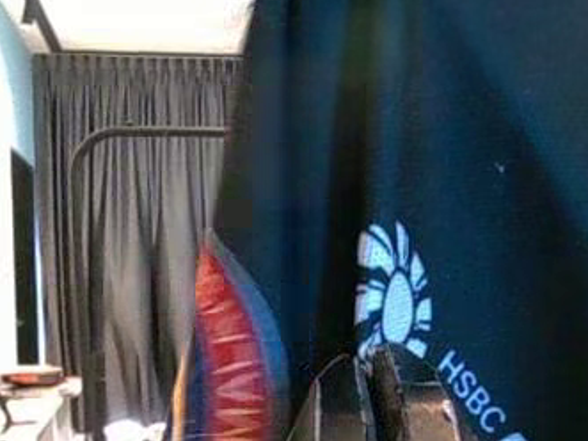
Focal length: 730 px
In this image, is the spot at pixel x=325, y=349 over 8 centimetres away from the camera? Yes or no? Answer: Yes
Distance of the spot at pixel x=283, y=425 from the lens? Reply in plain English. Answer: Depth: 9.2 centimetres.
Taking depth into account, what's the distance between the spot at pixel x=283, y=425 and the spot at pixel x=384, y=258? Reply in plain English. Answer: Roughly 3.5 centimetres.
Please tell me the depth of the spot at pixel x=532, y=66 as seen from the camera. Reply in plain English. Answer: The camera is 13.1 centimetres from the spot at pixel x=532, y=66.
